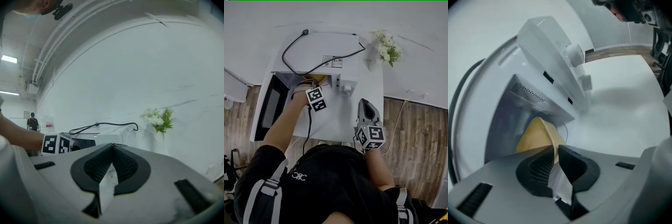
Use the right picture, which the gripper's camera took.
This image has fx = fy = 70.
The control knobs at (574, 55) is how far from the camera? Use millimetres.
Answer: 95 mm.
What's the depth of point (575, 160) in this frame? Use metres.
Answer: 0.066 m.
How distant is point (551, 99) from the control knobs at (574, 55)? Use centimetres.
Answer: 9.3 cm.
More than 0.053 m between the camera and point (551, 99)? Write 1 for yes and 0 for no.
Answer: 1
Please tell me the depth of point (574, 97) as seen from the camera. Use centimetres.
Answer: 16.2 cm.
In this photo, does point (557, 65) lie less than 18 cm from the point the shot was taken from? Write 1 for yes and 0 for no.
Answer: 1
